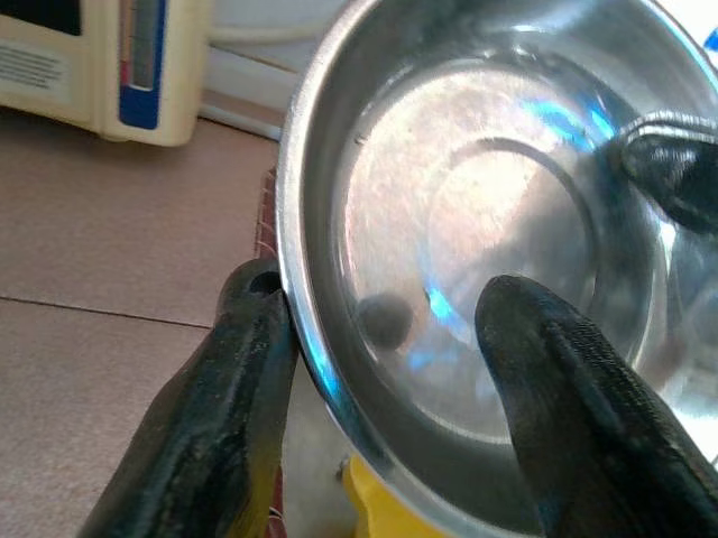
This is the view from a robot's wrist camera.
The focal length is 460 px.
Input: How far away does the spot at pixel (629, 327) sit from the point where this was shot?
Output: 15.6 cm or so.
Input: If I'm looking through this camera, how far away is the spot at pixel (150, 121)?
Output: 23.1 cm from the camera.
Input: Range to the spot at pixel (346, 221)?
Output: It's 11.9 cm away.
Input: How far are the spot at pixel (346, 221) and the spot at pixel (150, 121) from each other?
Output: About 16.5 cm apart.
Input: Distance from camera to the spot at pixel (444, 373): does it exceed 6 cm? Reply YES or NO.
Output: YES.
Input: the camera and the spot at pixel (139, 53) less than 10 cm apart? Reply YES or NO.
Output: NO.
